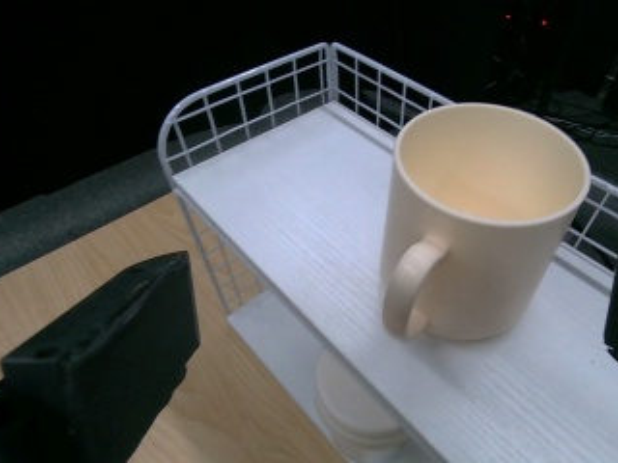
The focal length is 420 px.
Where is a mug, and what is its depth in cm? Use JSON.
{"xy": [477, 222], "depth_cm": 15.0}
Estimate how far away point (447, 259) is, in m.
0.168
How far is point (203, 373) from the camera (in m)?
0.409
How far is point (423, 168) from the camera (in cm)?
21.4
